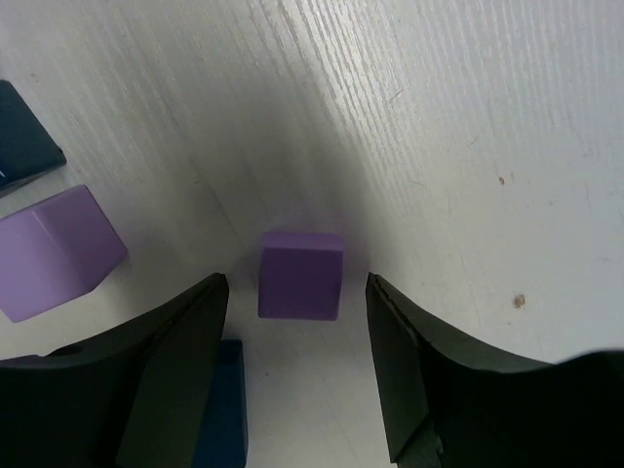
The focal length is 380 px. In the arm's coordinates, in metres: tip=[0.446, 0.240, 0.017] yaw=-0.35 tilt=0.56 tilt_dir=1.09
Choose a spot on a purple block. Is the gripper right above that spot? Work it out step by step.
Purple block: pixel (61, 246)
Going straight down, the gripper lands at: (296, 282)
Offset right in the picture ≈ -0.070 m
Offset up in the picture ≈ 0.026 m
Picture right, in the arm's axes = (cos(yaw), sin(yaw)) = (cos(-0.35), sin(-0.35)) = (0.939, -0.343)
Picture up, in the arm's axes = (-sin(yaw), cos(yaw)) = (0.343, 0.939)
Move = offset right · picture right + offset up · picture up = -0.070 · (0.939, -0.343) + 0.026 · (0.343, 0.939) = (-0.057, 0.048) m
Goal = tip + move = (0.446, 0.240) + (-0.057, 0.048) = (0.389, 0.288) m
Length of the move = √((-0.057)² + 0.048²) = 0.075 m
Lined up (within 0.02 m)? 0.075 ≥ 0.02, so no
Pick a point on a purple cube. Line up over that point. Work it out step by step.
Purple cube: pixel (299, 263)
Going straight down, the gripper lands at: (296, 282)
Offset right in the picture ≈ 0.002 m
Offset up in the picture ≈ 0.013 m
Picture right, in the arm's axes = (cos(yaw), sin(yaw)) = (cos(-0.35), sin(-0.35)) = (0.939, -0.343)
Picture up, in the arm's axes = (-sin(yaw), cos(yaw)) = (0.343, 0.939)
Move = offset right · picture right + offset up · picture up = 0.002 · (0.939, -0.343) + 0.013 · (0.343, 0.939) = (0.006, 0.012) m
Goal = tip + move = (0.446, 0.240) + (0.006, 0.012) = (0.452, 0.252) m
Length of the move = √(0.006² + 0.012²) = 0.013 m
Lined up to begin with (within 0.02 m)? 0.013 < 0.02, so yes
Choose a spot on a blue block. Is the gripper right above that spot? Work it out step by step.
Blue block: pixel (29, 151)
Going straight down, the gripper lands at: (296, 282)
Offset right in the picture ≈ -0.081 m
Offset up in the picture ≈ 0.052 m
Picture right, in the arm's axes = (cos(yaw), sin(yaw)) = (cos(-0.35), sin(-0.35)) = (0.939, -0.343)
Picture up, in the arm's axes = (-sin(yaw), cos(yaw)) = (0.343, 0.939)
Move = offset right · picture right + offset up · picture up = -0.081 · (0.939, -0.343) + 0.052 · (0.343, 0.939) = (-0.058, 0.077) m
Goal = tip + move = (0.446, 0.240) + (-0.058, 0.077) = (0.388, 0.317) m
Length of the move = √((-0.058)² + 0.077²) = 0.096 m
Lined up (within 0.02 m)? 0.096 ≥ 0.02, so no
